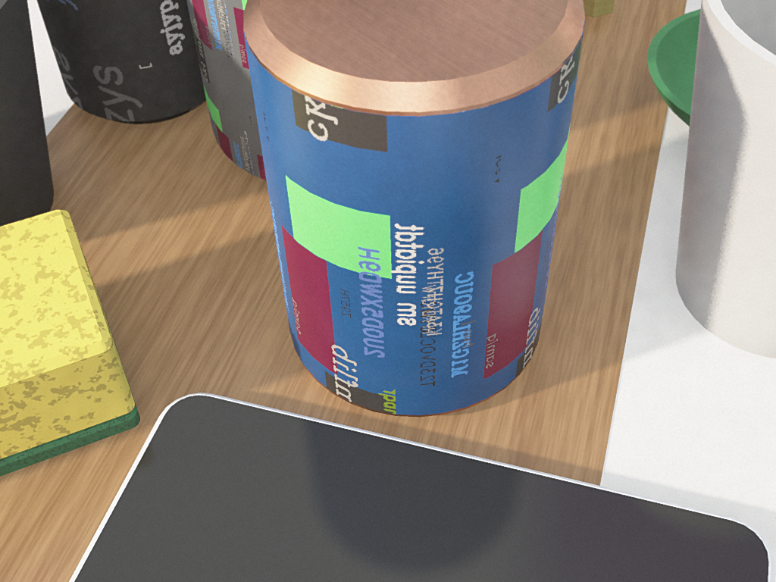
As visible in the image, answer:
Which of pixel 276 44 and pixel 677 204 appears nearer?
pixel 276 44

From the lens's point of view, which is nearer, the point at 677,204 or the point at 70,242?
the point at 70,242

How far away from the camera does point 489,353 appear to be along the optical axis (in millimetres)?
251

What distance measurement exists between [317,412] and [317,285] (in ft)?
0.158

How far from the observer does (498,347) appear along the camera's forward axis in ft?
0.826

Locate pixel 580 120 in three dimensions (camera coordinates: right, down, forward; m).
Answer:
(0.070, -0.062, 0.353)

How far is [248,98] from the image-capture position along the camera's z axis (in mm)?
303

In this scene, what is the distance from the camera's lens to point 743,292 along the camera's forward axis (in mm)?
264

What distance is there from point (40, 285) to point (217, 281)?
0.062m

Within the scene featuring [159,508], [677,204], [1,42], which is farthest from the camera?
[677,204]

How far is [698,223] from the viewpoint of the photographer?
0.265 m

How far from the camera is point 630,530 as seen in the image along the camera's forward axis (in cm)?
23.5

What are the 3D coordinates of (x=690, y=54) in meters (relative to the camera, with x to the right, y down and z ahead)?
(0.112, -0.088, 0.362)

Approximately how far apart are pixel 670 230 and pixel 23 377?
20.0cm

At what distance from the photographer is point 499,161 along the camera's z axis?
203 mm

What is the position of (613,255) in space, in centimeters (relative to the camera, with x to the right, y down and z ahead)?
(7.1, -1.1, 30.8)

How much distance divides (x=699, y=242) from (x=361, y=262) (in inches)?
4.07

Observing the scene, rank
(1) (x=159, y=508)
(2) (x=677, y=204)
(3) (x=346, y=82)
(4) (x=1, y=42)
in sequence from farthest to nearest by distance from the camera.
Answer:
(2) (x=677, y=204) → (4) (x=1, y=42) → (1) (x=159, y=508) → (3) (x=346, y=82)

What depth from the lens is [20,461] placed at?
0.257 m

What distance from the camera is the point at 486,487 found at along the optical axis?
0.244 meters

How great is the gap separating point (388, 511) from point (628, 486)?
0.208ft

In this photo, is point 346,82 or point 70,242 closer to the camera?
point 346,82
